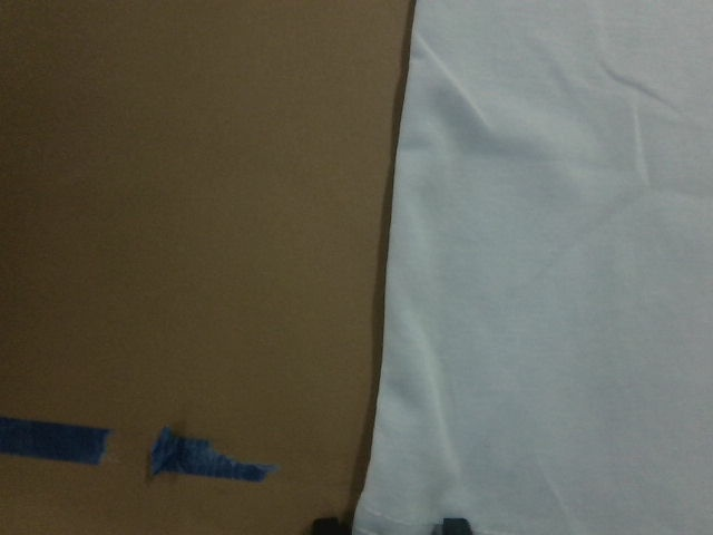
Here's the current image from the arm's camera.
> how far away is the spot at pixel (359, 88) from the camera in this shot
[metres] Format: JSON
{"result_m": 0.172}
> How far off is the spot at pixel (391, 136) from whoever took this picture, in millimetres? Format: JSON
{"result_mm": 170}
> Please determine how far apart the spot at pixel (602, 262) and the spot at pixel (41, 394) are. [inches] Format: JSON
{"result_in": 7.0}
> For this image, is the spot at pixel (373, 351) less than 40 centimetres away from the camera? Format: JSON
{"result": true}
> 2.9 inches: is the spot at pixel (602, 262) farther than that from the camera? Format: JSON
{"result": true}
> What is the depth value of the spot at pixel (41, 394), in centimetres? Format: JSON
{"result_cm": 15.0}
